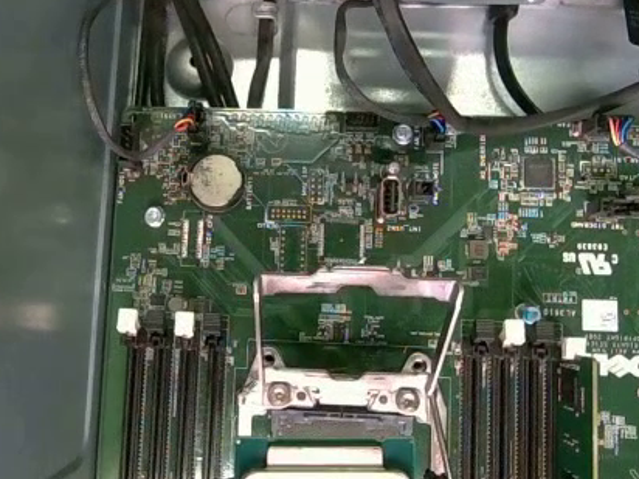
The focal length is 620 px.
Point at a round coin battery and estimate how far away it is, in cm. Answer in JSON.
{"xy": [214, 180], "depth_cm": 23.3}
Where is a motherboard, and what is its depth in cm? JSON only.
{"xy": [585, 202], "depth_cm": 23.1}
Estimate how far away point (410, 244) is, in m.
0.233
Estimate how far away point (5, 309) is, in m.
0.161
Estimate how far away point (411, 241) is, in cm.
23.3
